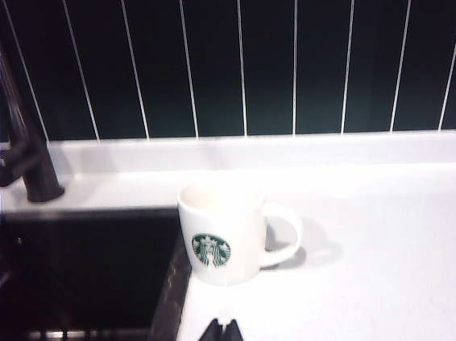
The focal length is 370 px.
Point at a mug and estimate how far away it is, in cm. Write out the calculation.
Position in the image: (212, 229)
Edges: (183, 239), (299, 218)
Span in the image = sqrt((299 - 183)^2 + (239 - 218)^2) = 118 px
True span ≈ 11.4 cm
Depth = focal length * true span / span in the image = 370 * 11.4 / 118 = 35.7 cm
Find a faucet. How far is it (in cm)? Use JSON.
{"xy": [26, 160], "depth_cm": 47.7}
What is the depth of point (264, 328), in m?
0.323
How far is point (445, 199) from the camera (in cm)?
50.7
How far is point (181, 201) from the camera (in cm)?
34.4
